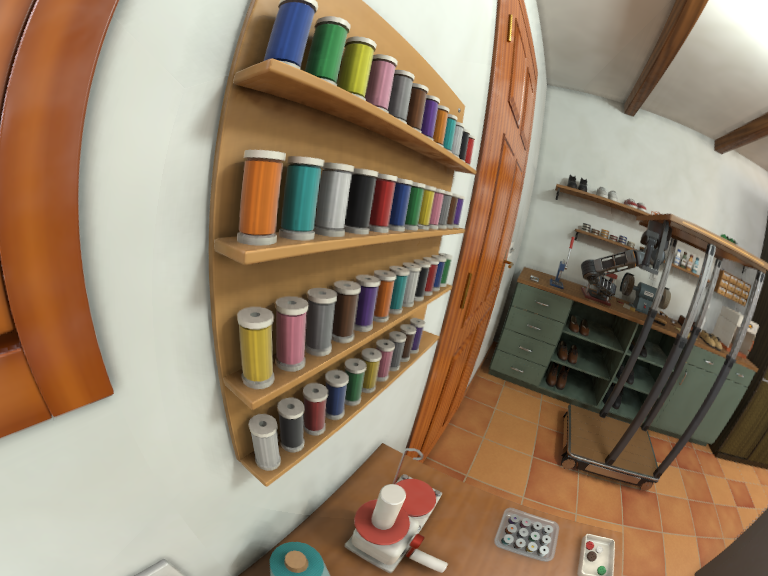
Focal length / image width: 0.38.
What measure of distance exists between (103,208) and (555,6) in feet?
6.728

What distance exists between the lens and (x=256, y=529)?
0.900 feet

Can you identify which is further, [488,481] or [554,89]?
[554,89]

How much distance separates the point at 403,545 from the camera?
1.024 ft

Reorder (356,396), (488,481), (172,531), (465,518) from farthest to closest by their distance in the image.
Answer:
(488,481), (465,518), (356,396), (172,531)

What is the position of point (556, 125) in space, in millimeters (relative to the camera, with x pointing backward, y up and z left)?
(-2018, 1434, -1522)

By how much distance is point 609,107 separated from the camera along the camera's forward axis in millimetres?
1703

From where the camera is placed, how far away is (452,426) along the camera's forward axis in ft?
5.439

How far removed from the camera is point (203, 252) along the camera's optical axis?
0.157 meters

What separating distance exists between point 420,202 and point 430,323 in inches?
13.97

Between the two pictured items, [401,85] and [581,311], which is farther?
[581,311]

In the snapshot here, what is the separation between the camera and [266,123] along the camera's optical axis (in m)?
0.156

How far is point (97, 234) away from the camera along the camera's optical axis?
0.313 ft

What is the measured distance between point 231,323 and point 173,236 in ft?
0.238

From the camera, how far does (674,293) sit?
1.718 metres

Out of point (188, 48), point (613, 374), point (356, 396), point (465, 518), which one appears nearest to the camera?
point (188, 48)

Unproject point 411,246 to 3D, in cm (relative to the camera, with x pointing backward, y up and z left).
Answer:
(-39.6, 5.6, -3.7)

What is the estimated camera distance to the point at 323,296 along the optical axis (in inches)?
8.86

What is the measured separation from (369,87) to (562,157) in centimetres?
263.1

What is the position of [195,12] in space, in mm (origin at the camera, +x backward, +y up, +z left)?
(-86, 151, 103)

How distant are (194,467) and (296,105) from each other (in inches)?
11.57

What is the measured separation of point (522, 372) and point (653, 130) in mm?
2448

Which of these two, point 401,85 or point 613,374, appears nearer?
point 401,85
